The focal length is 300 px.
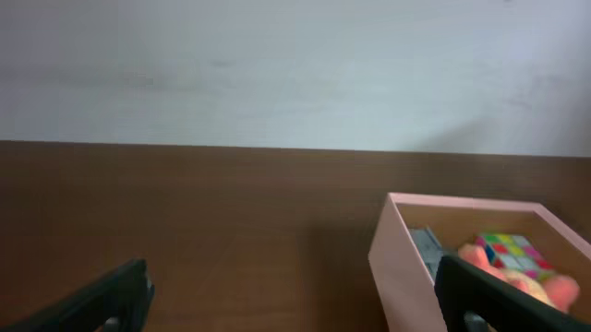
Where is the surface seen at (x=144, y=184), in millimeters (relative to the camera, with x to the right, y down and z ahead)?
(-245, 29, 479)

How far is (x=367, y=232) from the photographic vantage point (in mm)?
431

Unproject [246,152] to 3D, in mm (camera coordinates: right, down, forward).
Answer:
(-104, -29, 609)

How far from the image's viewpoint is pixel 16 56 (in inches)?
19.18

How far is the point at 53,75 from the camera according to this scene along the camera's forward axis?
0.508 metres

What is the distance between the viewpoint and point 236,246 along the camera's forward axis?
0.382 m

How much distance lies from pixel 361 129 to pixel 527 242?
14.42 inches

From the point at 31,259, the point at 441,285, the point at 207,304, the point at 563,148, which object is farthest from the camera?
the point at 563,148

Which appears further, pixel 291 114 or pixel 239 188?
pixel 291 114

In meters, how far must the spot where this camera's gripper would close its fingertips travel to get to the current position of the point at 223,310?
0.247

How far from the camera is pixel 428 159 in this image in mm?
669

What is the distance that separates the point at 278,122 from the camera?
61.0cm

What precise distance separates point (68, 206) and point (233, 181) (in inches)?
9.20

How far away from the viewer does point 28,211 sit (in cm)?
39.8

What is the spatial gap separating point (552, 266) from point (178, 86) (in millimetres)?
601

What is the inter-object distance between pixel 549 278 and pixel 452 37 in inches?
18.20

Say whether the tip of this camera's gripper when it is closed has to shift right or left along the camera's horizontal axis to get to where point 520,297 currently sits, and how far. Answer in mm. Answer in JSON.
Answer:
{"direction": "right", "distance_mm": 51}

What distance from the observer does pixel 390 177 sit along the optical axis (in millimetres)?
576

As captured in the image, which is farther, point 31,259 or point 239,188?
point 239,188

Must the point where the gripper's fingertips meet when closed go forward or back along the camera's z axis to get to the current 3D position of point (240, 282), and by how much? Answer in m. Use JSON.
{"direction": "forward", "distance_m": 0.240}

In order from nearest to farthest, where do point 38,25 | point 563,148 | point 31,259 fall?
point 31,259 < point 38,25 < point 563,148

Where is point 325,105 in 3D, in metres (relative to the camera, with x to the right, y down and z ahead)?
(0.057, -0.124, 0.608)

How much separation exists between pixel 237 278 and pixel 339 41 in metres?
0.441

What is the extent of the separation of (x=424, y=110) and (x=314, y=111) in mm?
243

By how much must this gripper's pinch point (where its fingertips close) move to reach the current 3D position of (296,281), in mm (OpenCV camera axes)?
(0, 99, 249)

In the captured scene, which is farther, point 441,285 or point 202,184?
point 202,184

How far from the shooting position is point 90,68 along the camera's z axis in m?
0.512
